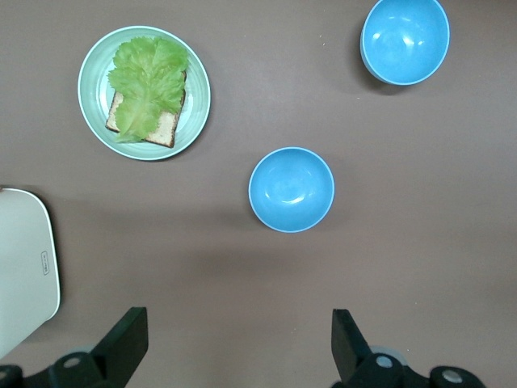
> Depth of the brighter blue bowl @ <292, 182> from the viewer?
Around 52.6 cm.
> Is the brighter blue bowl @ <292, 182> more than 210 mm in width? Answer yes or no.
No.
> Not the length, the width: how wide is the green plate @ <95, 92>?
Around 20.1 cm.
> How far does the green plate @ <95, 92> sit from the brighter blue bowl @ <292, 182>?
Around 34.1 cm.
